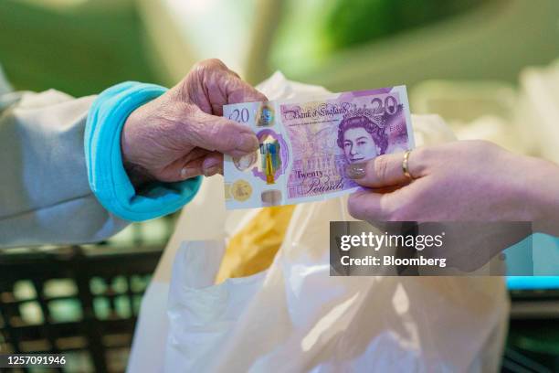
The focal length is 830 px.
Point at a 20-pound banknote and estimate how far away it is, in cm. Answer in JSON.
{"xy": [312, 144], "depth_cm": 60.6}
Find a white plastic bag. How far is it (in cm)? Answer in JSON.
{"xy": [327, 314], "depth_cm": 65.6}
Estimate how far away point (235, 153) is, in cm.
61.0
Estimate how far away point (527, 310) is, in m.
0.762
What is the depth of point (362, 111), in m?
0.599
